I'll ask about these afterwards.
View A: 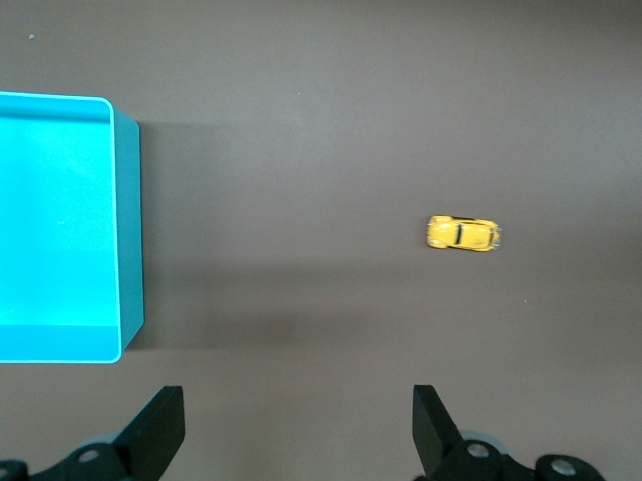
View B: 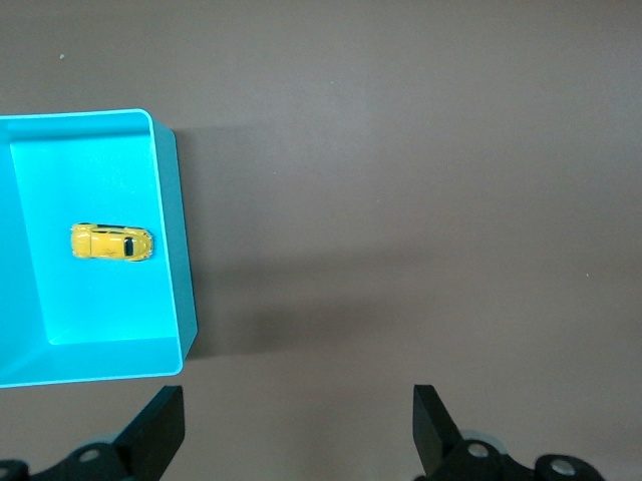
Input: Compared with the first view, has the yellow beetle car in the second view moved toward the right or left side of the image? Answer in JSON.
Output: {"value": "left"}
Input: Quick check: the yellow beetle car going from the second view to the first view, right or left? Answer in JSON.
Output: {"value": "right"}
